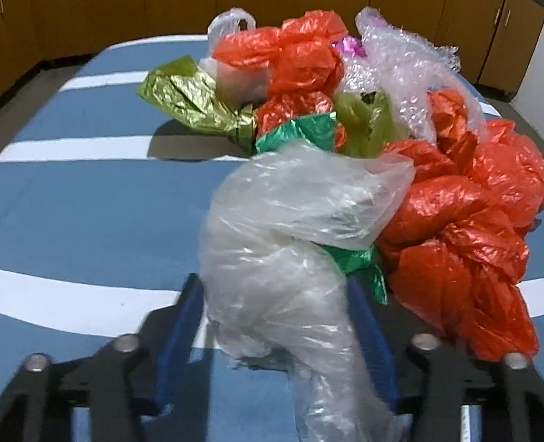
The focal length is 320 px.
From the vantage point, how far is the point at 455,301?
12.5 cm

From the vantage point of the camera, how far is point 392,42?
0.221 meters

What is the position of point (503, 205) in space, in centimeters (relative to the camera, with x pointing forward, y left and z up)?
(16.0, -14.1, 0.8)

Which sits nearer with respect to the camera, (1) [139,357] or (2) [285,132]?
(1) [139,357]

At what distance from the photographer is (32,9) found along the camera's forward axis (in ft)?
3.804

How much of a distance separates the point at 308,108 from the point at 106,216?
0.142m

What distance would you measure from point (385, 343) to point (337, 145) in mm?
127

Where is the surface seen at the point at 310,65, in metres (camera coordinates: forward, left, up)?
(0.188, -0.024, 0.099)

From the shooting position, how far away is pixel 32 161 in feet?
0.688

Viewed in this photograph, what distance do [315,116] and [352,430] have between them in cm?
15.4

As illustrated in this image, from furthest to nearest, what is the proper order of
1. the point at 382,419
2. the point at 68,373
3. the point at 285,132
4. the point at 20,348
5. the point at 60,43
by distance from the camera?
1. the point at 60,43
2. the point at 285,132
3. the point at 20,348
4. the point at 382,419
5. the point at 68,373

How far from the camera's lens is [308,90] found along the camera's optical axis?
192 millimetres

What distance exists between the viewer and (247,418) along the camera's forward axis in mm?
118

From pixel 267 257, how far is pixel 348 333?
3.9cm

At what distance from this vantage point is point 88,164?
21.2cm

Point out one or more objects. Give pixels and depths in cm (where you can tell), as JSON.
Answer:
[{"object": "orange plastic bags", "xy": [463, 238], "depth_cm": 12.2}, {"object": "blue-and-white striped tabletop", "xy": [69, 227], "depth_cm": 17.2}, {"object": "clear plastic bag", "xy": [295, 238]}]

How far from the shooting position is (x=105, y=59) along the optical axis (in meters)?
0.353

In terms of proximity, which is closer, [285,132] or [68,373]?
[68,373]
